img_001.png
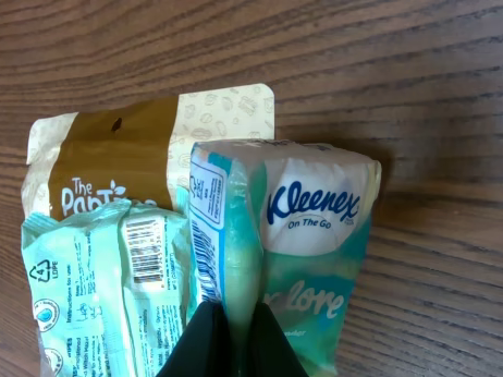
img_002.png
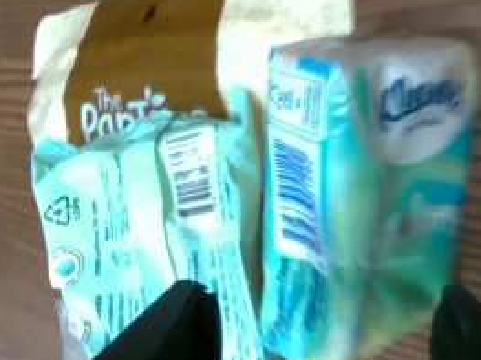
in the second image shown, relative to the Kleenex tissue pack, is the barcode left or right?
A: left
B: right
A: left

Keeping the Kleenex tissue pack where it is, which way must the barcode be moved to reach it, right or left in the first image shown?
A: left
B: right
B: right

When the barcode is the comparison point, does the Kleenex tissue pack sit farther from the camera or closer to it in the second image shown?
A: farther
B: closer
B: closer

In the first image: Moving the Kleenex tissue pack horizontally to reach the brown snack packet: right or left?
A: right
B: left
B: left

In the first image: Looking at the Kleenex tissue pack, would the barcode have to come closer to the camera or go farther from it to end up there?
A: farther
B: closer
B: closer

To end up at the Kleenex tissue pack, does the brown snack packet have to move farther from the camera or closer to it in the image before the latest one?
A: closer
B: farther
A: closer

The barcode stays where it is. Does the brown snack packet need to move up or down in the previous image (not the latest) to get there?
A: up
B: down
B: down

